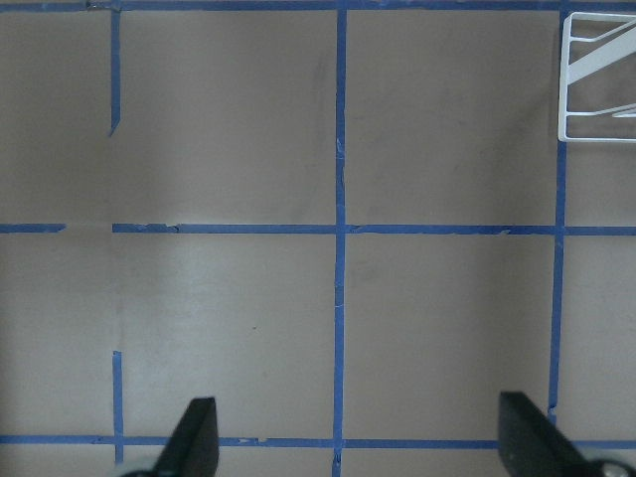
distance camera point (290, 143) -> 499 millimeters
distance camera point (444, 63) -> 492 millimeters
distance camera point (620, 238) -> 501 millimeters
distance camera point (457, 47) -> 491 millimeters
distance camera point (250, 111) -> 498 millimeters
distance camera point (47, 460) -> 522 millimeters
